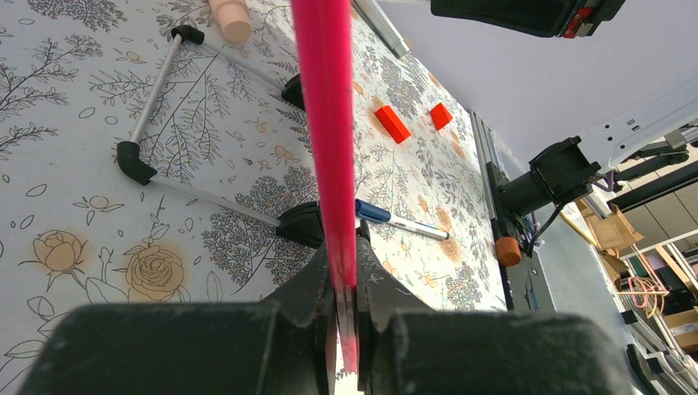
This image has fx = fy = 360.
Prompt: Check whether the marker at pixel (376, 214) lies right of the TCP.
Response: yes

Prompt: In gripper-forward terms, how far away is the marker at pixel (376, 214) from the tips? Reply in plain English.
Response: The approach-axis offset between the TCP and the marker at pixel (376, 214) is 11.4 cm.

